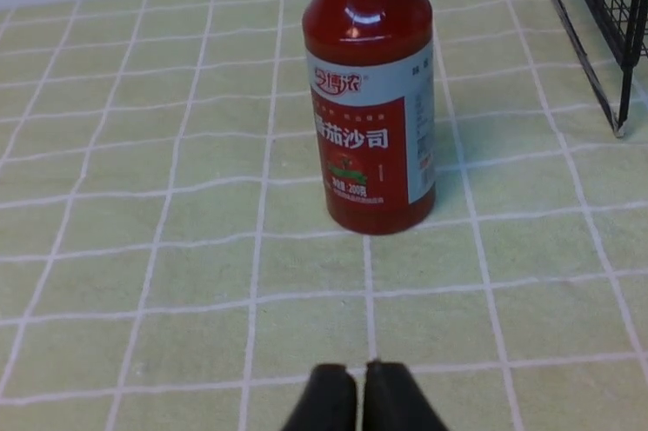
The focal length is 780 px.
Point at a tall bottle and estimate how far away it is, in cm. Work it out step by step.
Location: (367, 16)
Edge pixels: (308, 69), (433, 66)
Size in the image = sqrt((433 - 308)^2 + (69 - 66)^2) = 125 px
Real size ≈ 4.8 cm
Distance = focal length * real size / size in the image = 780 * 4.8 / 125 = 30.0 cm
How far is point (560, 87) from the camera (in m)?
0.42
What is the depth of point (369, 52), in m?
0.29
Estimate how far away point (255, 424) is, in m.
0.28
